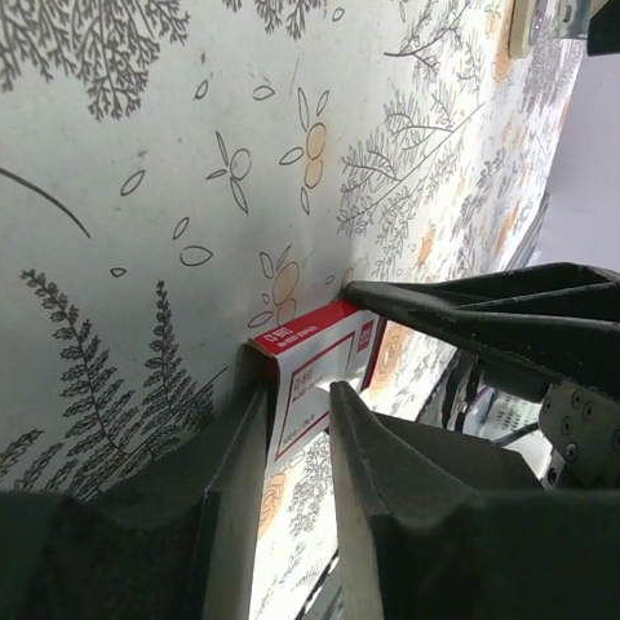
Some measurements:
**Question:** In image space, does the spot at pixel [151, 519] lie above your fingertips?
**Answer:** no

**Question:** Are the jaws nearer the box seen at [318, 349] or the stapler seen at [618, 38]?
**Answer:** the box

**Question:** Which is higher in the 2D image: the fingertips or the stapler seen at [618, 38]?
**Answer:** the stapler seen at [618, 38]

